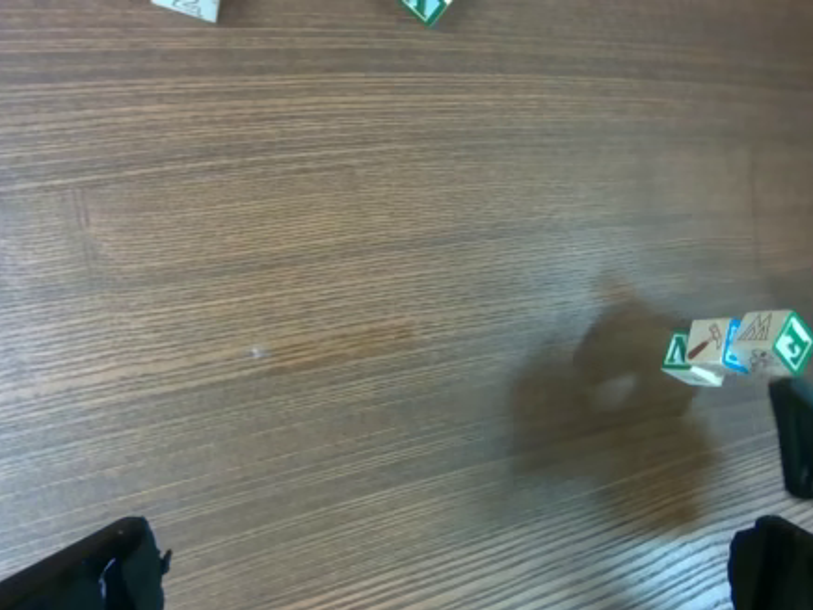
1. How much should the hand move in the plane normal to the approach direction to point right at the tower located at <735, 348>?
16.8 centimeters to the right and 9.4 centimeters down
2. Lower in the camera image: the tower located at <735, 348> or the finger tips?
The finger tips
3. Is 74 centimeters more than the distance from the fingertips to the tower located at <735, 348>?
Yes
